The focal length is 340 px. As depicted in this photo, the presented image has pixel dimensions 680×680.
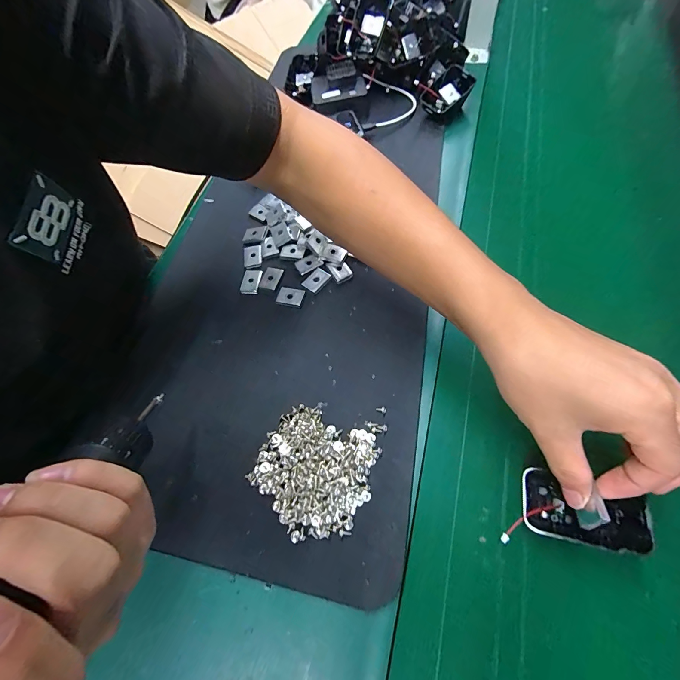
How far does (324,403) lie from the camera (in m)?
0.298

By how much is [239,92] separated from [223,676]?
1.268 feet

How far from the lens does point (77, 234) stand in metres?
0.225

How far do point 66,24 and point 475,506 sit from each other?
1.234 ft

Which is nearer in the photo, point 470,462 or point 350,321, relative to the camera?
point 470,462

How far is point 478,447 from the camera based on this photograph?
0.281 m

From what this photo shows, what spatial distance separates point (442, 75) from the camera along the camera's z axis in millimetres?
462

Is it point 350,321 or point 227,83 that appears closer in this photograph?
point 227,83

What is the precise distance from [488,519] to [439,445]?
0.062 metres

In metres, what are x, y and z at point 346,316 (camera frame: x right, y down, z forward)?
(0.006, -0.024, 0.341)

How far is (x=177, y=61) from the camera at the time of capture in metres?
0.192

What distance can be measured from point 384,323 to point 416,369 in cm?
5.6

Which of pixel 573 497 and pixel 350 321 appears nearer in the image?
pixel 573 497

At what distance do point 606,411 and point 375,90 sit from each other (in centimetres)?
54.0

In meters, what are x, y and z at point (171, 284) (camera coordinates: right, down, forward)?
(-0.197, -0.065, 0.394)

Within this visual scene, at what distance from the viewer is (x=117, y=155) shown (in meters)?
0.241

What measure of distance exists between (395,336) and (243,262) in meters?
0.194

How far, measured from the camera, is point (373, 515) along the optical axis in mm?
251

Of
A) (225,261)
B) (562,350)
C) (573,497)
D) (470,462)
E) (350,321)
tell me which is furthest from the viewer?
(225,261)

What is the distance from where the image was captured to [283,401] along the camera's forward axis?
0.301m

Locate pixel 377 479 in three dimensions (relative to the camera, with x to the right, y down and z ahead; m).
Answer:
(0.029, 0.109, 0.263)

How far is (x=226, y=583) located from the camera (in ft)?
0.815

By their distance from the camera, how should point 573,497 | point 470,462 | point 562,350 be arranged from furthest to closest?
point 470,462, point 573,497, point 562,350
